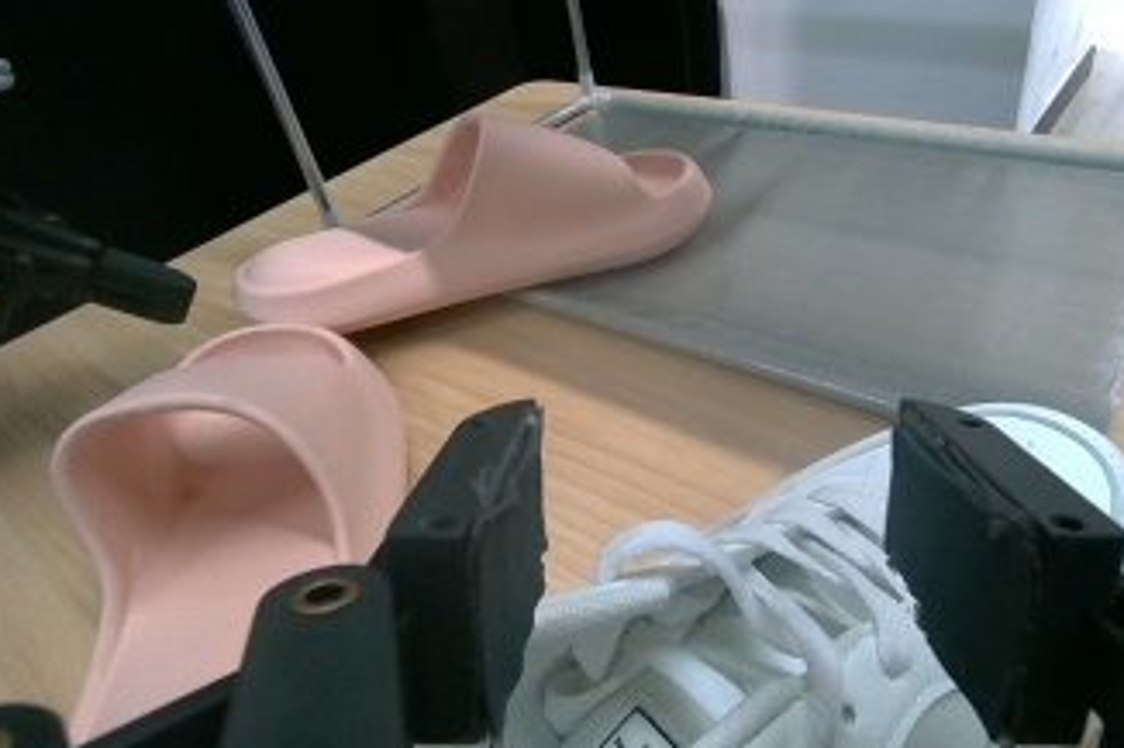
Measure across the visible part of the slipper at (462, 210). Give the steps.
Actual size ≈ 24.1 cm
Opposite edges: (248, 263), (683, 157)
Size in the image = √((683 - 248)² + (263 - 157)²) = 448 px
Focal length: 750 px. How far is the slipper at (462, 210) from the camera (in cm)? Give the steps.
Depth = focal length × actual size / size in the image = 750 × 24.1 / 448 = 40.3 cm
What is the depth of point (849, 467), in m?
0.21
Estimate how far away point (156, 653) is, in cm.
26.6
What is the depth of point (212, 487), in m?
0.32
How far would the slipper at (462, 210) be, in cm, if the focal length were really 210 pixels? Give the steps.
Depth = focal length × actual size / size in the image = 210 × 24.1 / 448 = 11.3 cm
